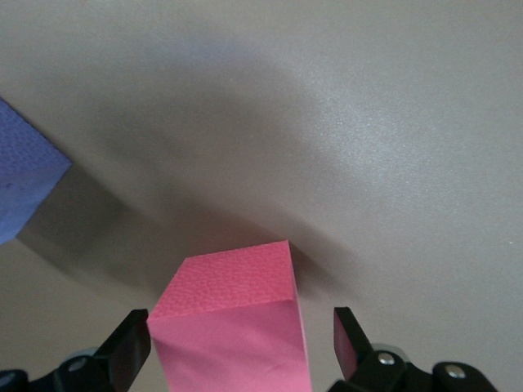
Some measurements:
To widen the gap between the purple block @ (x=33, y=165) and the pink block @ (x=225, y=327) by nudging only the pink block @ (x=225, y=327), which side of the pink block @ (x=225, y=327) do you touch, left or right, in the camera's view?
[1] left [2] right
1
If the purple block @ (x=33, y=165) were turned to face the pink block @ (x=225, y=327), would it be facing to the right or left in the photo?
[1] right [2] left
1
